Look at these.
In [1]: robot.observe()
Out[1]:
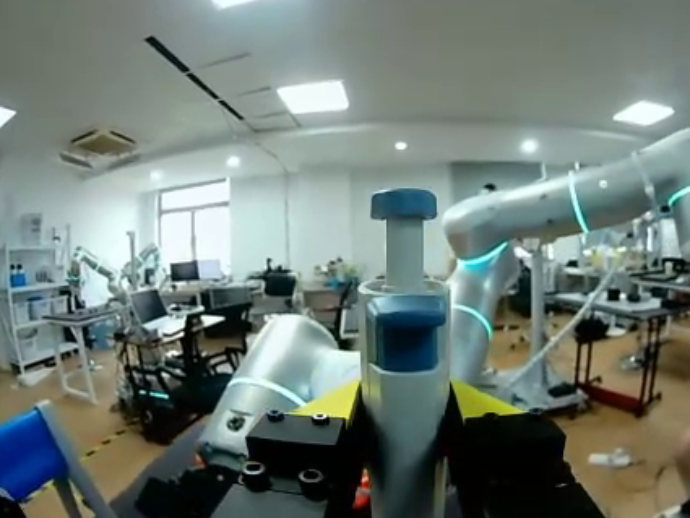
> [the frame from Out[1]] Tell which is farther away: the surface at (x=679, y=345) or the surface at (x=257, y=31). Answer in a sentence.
The surface at (x=679, y=345) is the farther one.
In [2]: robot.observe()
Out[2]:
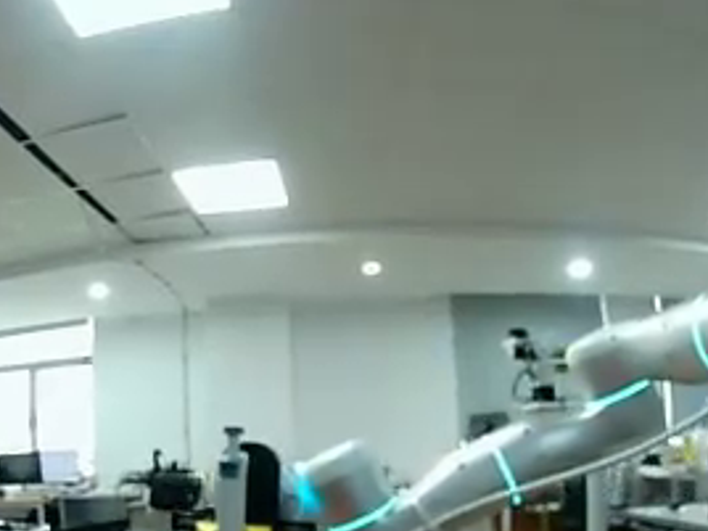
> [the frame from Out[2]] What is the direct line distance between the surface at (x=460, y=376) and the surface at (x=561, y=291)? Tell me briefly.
Roughly 1.43 m.
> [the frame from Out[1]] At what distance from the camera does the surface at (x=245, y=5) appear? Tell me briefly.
Roughly 1.60 m from the viewpoint.
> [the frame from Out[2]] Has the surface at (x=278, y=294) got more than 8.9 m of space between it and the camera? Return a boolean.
false
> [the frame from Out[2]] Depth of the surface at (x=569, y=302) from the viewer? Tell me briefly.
5.64 m or so.
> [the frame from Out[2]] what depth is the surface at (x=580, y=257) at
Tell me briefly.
About 4.51 m.
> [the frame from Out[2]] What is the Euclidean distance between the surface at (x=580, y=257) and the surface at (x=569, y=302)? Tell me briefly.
Approximately 1.27 m.
